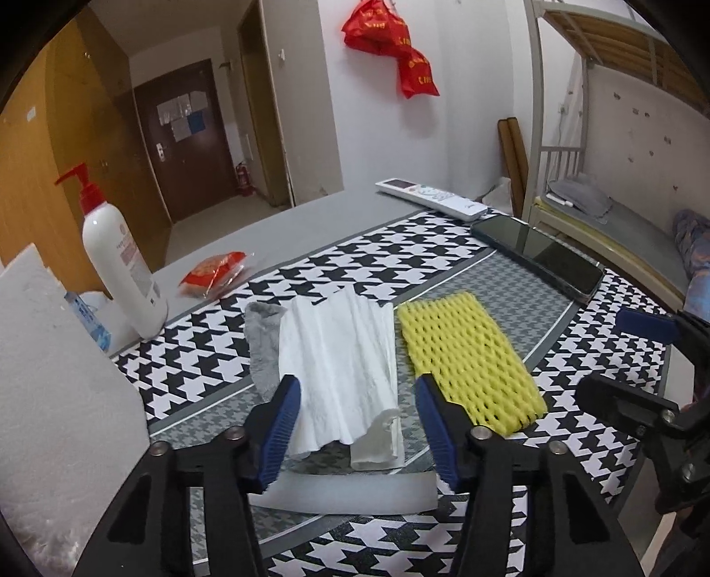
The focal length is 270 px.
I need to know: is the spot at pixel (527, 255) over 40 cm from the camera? nope
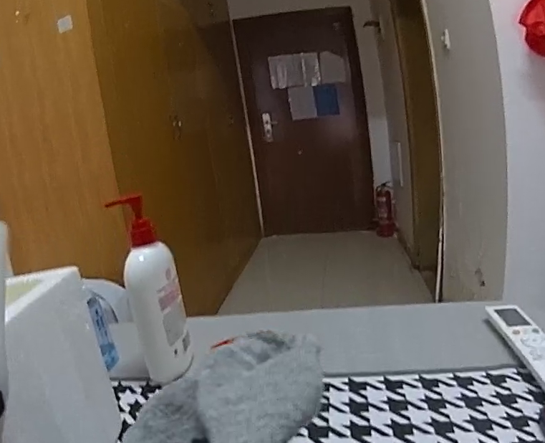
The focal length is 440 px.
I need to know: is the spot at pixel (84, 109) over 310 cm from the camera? nope
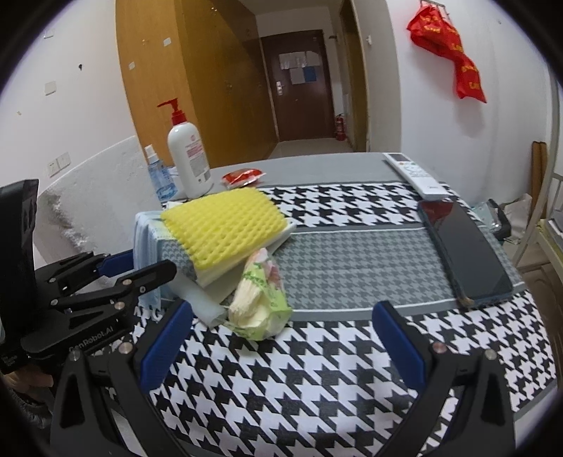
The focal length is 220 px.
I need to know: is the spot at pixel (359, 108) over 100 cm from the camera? yep
